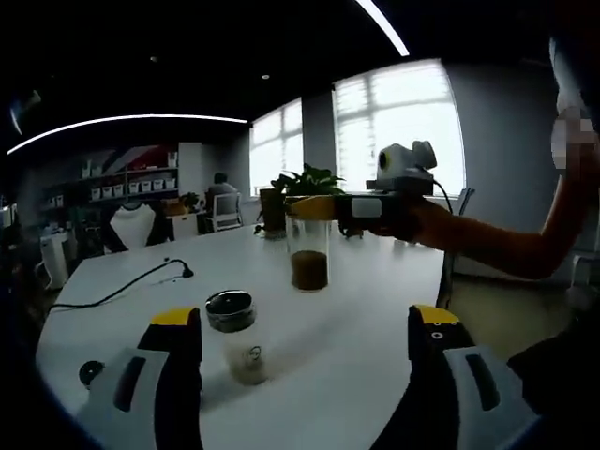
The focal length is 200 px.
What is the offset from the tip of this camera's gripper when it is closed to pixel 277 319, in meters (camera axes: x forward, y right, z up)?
(0.211, -0.050, -0.129)

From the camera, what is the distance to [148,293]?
1.216 ft

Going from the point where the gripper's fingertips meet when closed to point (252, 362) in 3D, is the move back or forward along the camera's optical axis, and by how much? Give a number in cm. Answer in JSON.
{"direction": "forward", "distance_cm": 5.3}

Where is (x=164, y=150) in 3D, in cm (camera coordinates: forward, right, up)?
(378.8, -357.8, 182.5)

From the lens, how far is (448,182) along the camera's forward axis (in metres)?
1.745

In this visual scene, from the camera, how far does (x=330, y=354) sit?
0.240 metres

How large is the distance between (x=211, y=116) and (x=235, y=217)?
2.191 meters

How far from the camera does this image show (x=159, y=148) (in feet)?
12.085

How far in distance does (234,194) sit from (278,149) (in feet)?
4.595

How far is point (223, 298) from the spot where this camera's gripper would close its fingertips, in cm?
11.2

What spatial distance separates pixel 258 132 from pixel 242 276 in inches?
163.37

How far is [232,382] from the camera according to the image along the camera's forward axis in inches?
7.14

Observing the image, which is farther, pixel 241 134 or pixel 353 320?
pixel 241 134

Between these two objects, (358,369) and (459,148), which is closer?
(358,369)

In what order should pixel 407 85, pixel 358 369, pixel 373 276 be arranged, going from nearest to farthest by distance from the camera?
pixel 358 369 → pixel 373 276 → pixel 407 85

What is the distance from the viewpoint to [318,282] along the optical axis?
0.795ft

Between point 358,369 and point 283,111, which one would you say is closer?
point 358,369

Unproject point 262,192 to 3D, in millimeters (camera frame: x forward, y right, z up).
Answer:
(1213, -279, 190)

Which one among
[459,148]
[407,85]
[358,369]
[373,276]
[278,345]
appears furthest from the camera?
[407,85]

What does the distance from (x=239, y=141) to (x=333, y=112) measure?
2816 millimetres

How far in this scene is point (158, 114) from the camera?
237.8 centimetres

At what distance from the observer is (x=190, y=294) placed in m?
0.402

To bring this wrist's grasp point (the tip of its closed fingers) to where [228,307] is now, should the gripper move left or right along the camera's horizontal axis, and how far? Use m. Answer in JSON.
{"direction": "left", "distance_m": 0.075}

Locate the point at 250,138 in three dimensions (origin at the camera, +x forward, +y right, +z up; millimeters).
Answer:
(4115, -1275, 1940)

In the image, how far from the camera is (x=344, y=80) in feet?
7.732

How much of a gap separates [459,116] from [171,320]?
2.522 metres

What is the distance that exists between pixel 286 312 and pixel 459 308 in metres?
1.686
